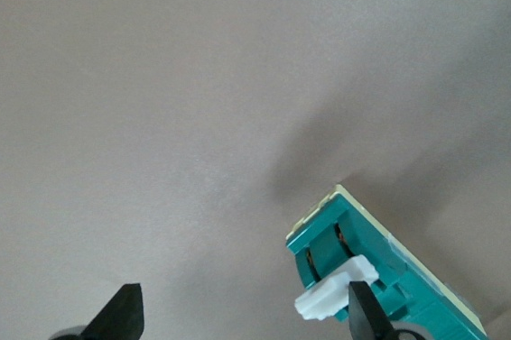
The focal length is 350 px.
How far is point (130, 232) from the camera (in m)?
0.255
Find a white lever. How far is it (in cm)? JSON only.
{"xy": [331, 293], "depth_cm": 16.7}
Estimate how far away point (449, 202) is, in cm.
20.1
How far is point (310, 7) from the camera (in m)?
0.195
